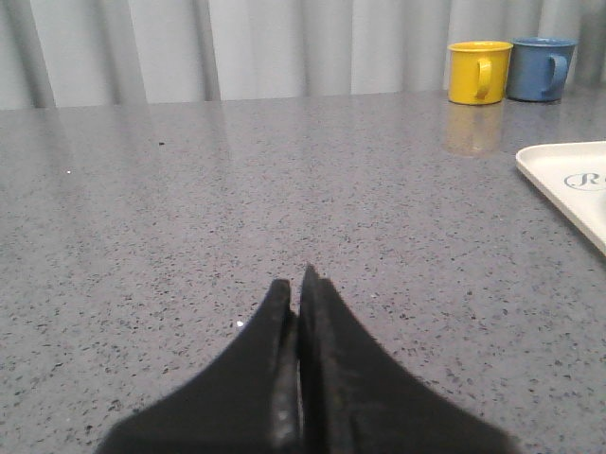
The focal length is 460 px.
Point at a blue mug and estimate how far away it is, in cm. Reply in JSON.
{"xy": [540, 63], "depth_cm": 56.4}
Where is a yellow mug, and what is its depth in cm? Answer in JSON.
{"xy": [478, 61], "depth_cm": 56.4}
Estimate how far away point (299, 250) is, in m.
0.296
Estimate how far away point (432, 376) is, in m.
0.195
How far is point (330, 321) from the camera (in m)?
0.092
